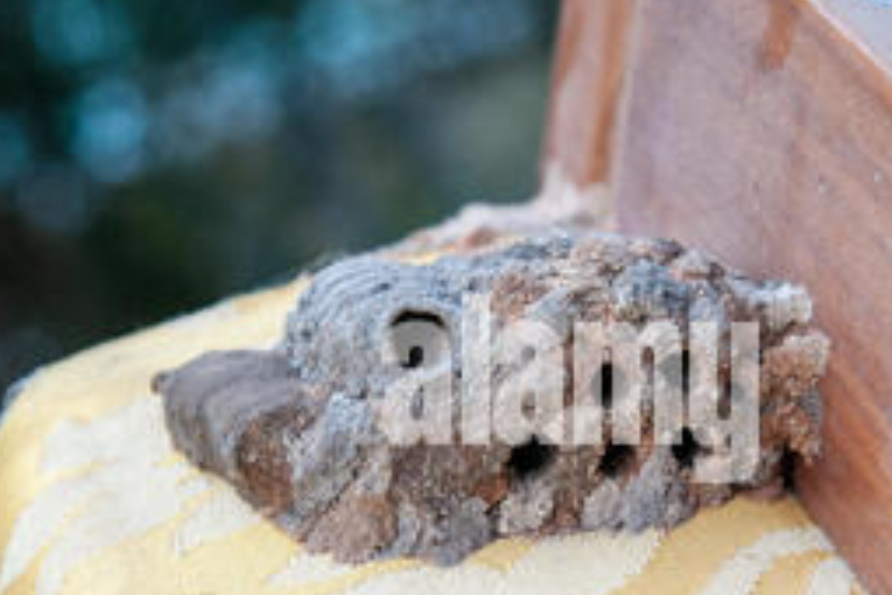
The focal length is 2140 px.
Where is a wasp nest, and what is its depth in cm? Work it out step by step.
Location: (505, 393)
Edge pixels: (169, 428), (820, 365)
Apparent span = sqrt((820 - 169)^2 + (428 - 365)^2) = 654 px
True span ≈ 7.8 cm
Depth = focal length * true span / apparent span = 2140 * 7.8 / 654 = 25.5 cm
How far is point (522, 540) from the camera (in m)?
0.263
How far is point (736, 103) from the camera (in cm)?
27.9
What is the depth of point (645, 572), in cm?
26.0
